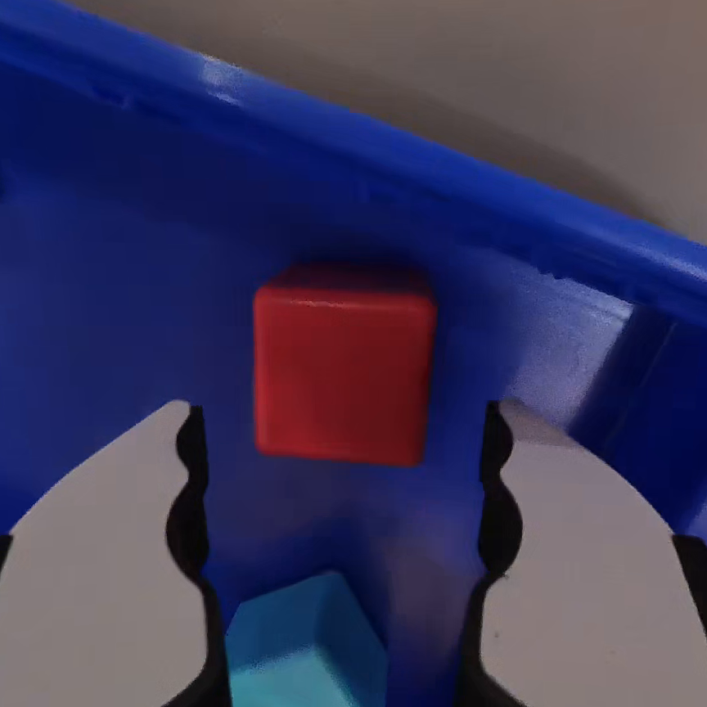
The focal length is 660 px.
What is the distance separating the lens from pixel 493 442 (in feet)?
0.40

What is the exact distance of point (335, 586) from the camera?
20.6cm

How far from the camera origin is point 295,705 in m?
0.18

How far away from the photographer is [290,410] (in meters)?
0.16

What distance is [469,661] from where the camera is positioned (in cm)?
6.9

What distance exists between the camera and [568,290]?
186mm
